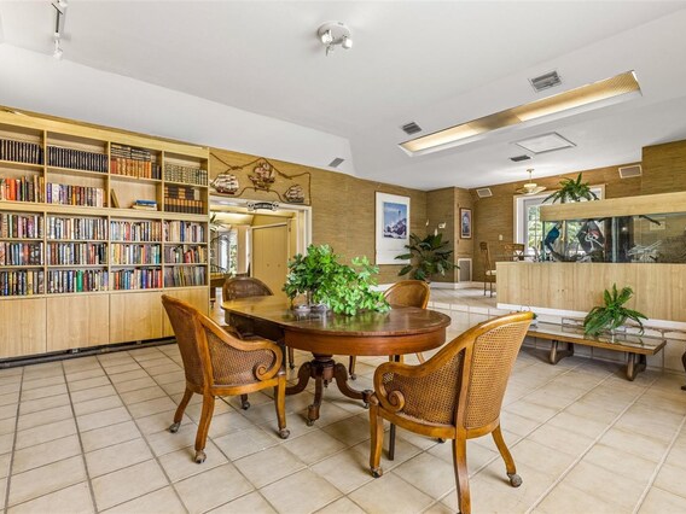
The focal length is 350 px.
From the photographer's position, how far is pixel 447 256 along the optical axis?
28.8 feet

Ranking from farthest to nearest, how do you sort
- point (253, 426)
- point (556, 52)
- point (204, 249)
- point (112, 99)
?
point (204, 249) → point (112, 99) → point (556, 52) → point (253, 426)

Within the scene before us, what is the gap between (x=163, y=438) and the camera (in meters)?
2.30

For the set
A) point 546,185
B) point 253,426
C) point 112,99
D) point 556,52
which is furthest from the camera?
point 546,185

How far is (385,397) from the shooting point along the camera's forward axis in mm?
1824

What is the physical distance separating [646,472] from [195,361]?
8.73ft

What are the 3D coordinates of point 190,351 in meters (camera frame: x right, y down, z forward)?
(-0.95, 0.59, 2.20)

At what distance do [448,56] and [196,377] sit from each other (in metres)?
3.80

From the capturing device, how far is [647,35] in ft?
10.8

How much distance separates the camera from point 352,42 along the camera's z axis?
336cm

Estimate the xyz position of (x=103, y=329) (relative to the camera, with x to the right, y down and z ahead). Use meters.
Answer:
(-2.92, 0.89, 4.29)

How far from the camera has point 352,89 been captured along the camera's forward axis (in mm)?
4421

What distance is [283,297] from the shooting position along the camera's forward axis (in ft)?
12.2

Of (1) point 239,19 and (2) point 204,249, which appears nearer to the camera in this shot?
(1) point 239,19

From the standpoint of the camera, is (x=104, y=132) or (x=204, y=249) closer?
(x=104, y=132)

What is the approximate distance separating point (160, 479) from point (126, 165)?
13.0 feet

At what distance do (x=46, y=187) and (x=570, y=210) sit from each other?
6.46 m

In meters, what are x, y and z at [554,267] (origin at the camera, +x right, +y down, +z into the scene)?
(2.90, 0.14, 4.80)

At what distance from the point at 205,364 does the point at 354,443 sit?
1052 millimetres

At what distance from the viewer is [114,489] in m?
1.79

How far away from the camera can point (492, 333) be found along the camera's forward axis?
1.56 m

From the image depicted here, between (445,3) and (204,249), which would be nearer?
(445,3)

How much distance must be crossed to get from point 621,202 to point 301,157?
4.80m
